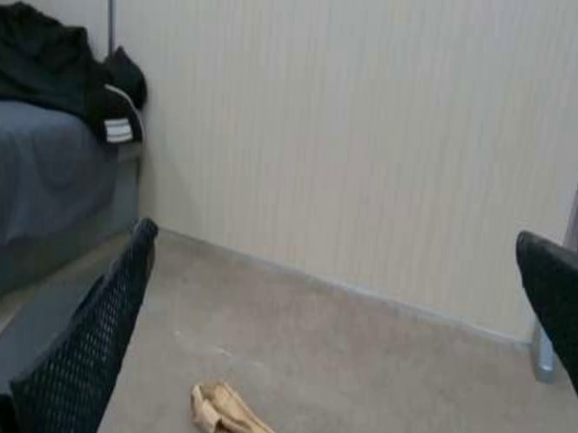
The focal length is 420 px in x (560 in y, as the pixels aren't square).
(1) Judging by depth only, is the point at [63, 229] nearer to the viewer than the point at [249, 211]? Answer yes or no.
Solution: Yes.
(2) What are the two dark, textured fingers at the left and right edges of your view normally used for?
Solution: Gripping objects
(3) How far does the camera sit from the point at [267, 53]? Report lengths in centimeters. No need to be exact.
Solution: Somewhere near 118 cm.
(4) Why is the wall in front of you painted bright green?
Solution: It isn't green; it's pale cream.
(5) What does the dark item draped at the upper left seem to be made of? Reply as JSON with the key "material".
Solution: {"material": "fabric"}
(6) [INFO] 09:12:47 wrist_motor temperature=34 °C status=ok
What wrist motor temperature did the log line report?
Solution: The log line reported a wrist motor temperature of 34 °C.
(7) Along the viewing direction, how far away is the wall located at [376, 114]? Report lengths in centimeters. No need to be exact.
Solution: The camera is 112 cm from the wall located at [376, 114].
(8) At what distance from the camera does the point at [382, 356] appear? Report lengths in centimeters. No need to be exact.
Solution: 96 cm.
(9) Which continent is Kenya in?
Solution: Africa
